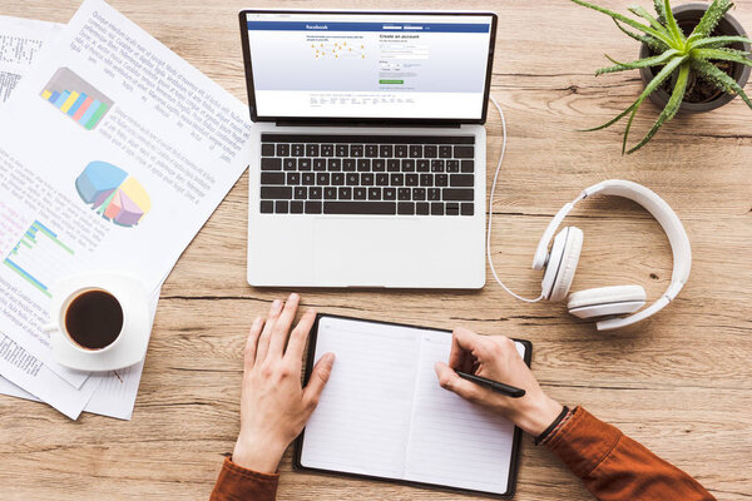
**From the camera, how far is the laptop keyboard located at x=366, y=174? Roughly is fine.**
~115 centimetres.

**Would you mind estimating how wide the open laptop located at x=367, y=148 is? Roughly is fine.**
~29 centimetres.

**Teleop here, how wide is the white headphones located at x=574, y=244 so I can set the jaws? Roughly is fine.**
~18 centimetres.

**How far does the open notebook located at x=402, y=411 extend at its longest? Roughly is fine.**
~30 centimetres.

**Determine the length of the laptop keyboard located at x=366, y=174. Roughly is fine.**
~27 centimetres.

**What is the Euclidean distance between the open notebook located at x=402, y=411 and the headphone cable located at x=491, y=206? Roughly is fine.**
~29 centimetres.

